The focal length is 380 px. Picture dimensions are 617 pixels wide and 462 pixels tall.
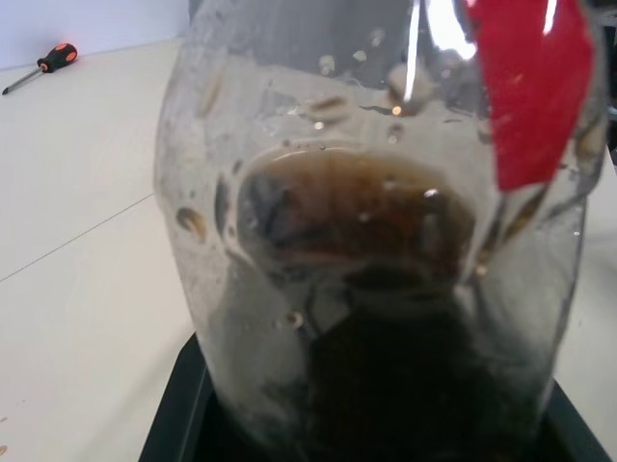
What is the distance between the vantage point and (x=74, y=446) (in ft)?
0.555

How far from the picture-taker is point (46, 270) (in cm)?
24.9

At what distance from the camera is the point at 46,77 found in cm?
52.9

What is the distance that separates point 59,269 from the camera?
9.87 inches

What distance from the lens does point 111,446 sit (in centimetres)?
17.1

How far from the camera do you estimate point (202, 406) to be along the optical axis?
6.3 cm

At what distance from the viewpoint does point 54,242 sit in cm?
27.1

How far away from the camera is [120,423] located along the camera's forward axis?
17.9 centimetres

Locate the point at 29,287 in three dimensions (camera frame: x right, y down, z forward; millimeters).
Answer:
(-176, 34, 237)
